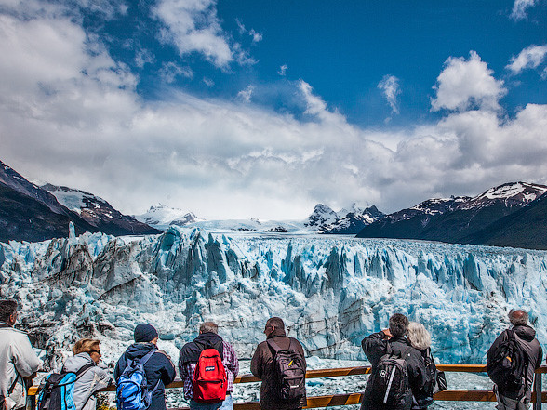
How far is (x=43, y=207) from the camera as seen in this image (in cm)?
5804

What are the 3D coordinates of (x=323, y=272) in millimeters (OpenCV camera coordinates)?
(2018, 2689, 15501)

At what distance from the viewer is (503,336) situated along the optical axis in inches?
122

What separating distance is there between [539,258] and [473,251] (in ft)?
8.84

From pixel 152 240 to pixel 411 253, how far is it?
10.8 meters

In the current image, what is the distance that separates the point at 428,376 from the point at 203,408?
175 cm

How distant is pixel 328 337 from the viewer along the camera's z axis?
1471 centimetres

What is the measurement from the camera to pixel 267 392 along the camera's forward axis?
122 inches

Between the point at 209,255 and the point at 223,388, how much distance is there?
13356 millimetres

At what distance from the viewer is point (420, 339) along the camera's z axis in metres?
3.05

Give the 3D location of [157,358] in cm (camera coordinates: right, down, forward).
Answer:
(-83, 115, 312)

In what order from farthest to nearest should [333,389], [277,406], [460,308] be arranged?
[460,308] → [333,389] → [277,406]

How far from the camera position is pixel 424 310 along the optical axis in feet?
44.1

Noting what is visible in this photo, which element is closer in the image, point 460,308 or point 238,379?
point 238,379

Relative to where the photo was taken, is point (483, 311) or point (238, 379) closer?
point (238, 379)

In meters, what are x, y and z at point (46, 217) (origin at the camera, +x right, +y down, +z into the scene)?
(-27.08, 1.77, 54.59)

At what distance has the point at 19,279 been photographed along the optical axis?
1722 cm

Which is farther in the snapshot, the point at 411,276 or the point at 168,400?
the point at 411,276

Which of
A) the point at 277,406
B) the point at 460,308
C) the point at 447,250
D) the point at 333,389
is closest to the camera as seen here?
the point at 277,406

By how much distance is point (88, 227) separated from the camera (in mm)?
72644

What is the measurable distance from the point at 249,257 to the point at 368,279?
190 inches

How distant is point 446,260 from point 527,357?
13.9m

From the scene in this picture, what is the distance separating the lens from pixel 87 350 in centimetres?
319
